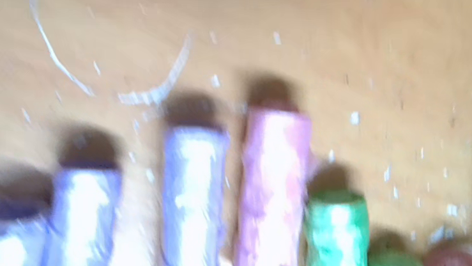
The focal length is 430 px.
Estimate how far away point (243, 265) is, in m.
0.251
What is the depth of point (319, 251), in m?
0.259
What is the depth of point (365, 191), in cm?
29.3
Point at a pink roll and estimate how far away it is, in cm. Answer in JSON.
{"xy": [277, 130], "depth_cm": 24.5}
